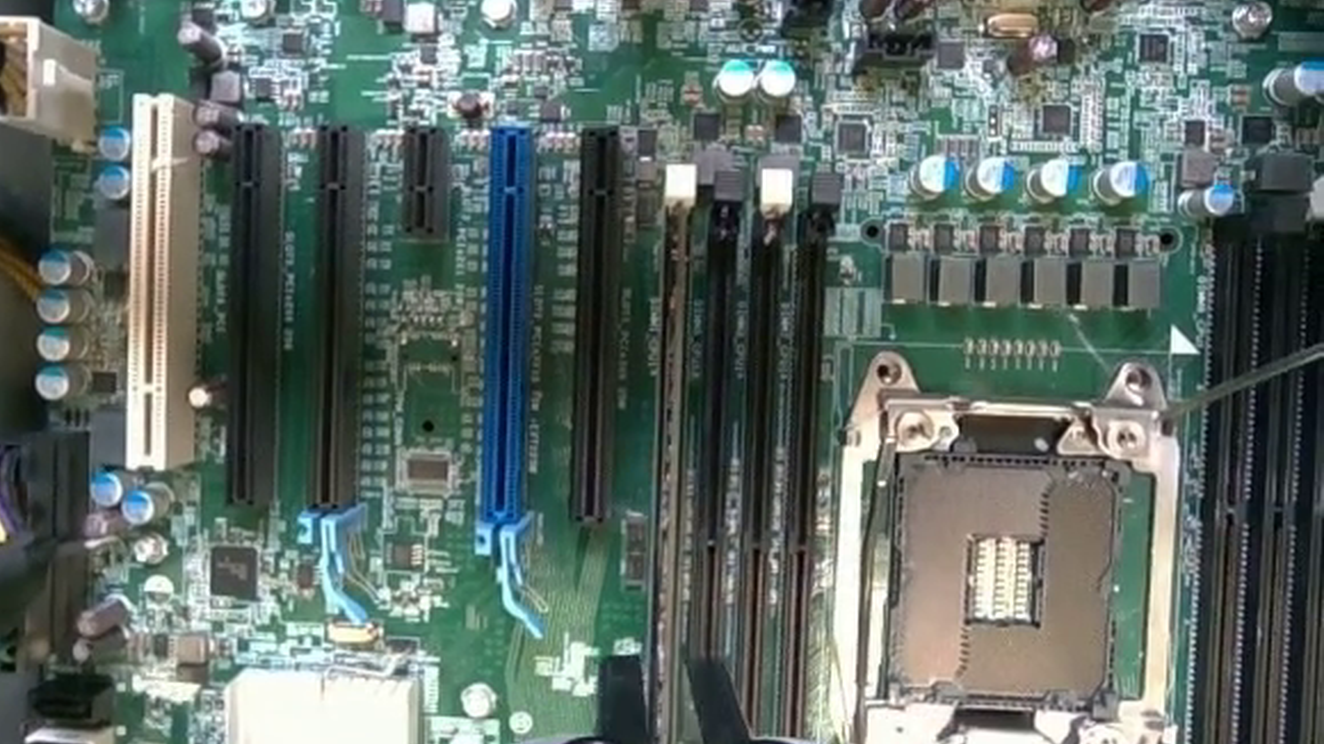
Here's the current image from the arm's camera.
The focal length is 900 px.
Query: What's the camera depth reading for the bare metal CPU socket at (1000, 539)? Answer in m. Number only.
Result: 0.21
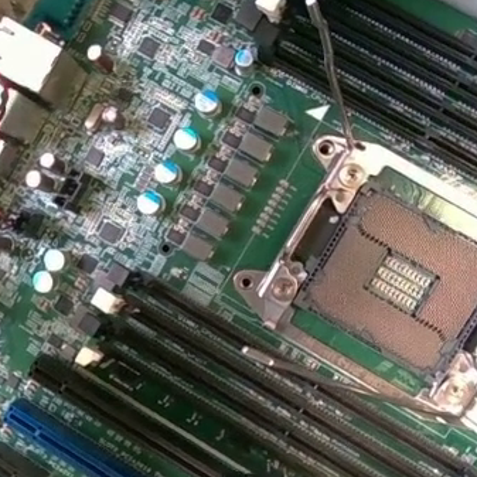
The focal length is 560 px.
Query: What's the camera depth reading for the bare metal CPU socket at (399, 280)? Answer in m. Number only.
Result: 0.20
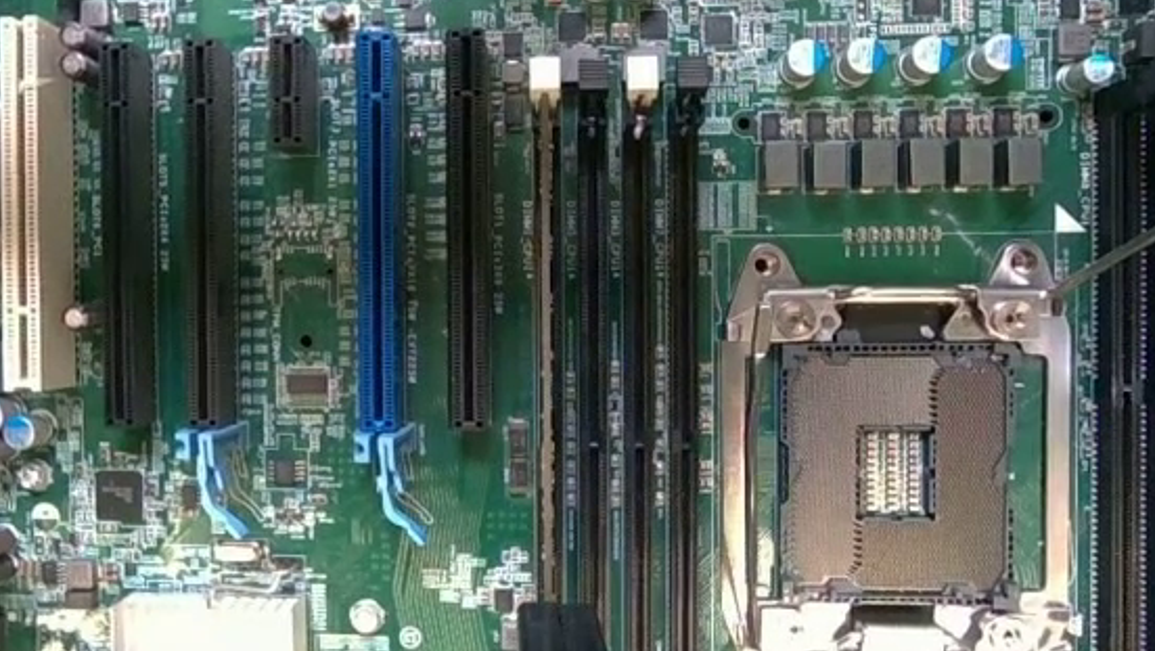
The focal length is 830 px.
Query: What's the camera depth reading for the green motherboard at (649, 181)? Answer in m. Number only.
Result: 0.19
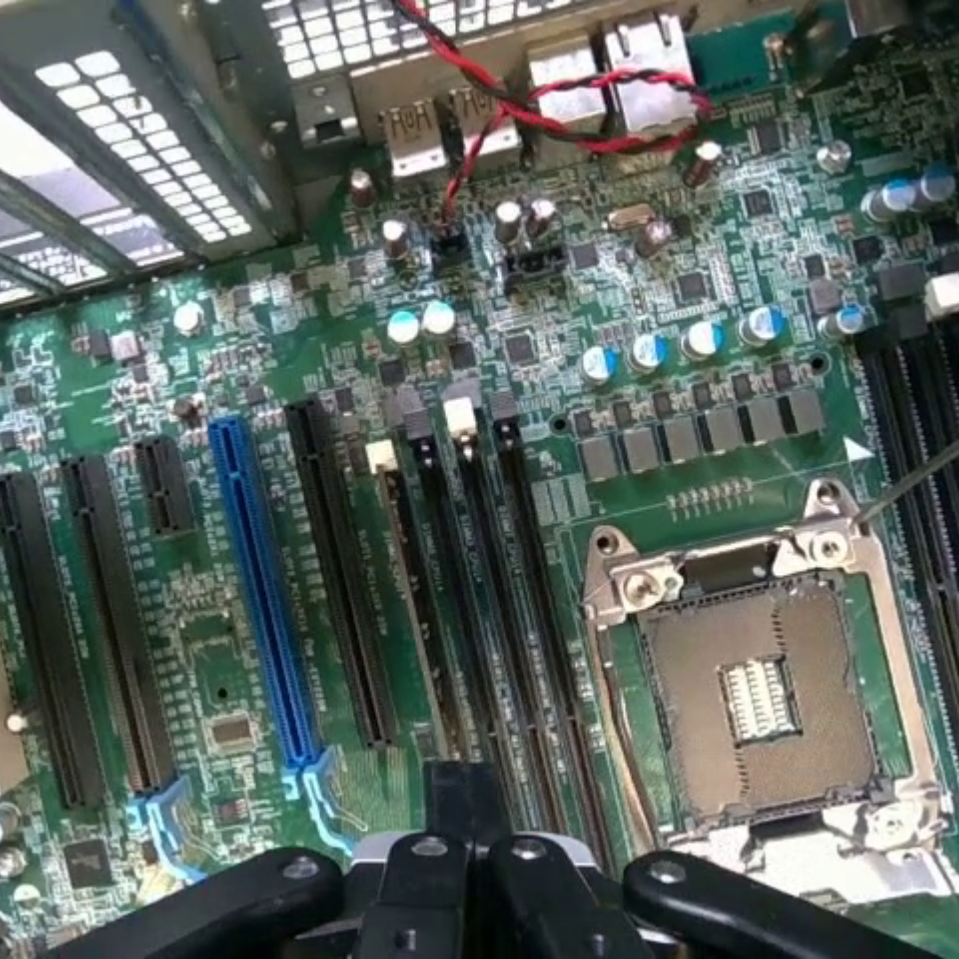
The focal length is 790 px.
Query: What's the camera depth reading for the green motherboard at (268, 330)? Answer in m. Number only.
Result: 0.21
